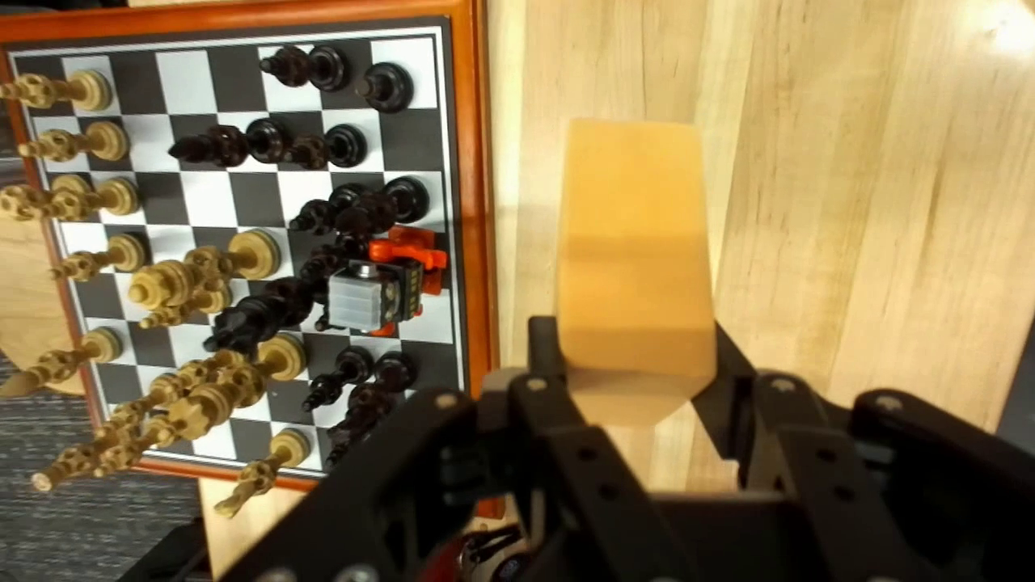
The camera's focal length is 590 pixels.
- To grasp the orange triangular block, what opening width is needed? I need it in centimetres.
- 3.9 cm wide.
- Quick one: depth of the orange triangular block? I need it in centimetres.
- Roughly 15.6 cm from the viewpoint.
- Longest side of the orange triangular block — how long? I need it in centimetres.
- It measures roughly 8.7 cm.
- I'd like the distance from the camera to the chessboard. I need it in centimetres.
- Close to 38.8 cm.
